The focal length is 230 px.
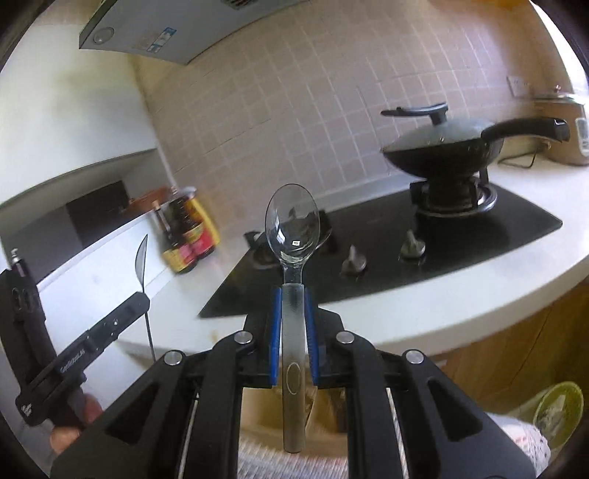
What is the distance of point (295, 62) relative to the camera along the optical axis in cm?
58.5

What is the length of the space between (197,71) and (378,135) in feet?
2.379

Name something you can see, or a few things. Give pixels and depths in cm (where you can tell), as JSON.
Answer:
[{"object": "green bowl", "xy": [560, 409]}, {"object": "lidded black wok", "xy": [442, 147], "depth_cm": 29.1}, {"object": "rice cooker", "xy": [575, 147]}]

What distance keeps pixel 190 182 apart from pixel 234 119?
1.066 ft

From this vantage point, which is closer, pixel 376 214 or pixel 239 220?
pixel 376 214

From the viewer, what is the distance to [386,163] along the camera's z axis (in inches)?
26.60

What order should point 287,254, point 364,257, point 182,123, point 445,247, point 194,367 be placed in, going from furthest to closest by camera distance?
point 182,123, point 364,257, point 445,247, point 287,254, point 194,367

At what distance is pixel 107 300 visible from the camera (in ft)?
1.584

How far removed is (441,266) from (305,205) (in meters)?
0.247

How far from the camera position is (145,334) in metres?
0.422

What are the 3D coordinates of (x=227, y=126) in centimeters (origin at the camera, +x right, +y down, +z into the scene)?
(-23.9, -41.3, 73.1)

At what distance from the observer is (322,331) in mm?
87

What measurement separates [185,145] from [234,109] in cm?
25.8

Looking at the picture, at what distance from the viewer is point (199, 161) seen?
0.811 metres

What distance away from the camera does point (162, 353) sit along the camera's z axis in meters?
0.359

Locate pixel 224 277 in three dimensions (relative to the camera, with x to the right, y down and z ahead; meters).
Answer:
(-0.177, 0.096, 0.559)

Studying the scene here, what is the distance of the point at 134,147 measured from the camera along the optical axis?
676mm

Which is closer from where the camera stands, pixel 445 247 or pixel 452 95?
pixel 445 247
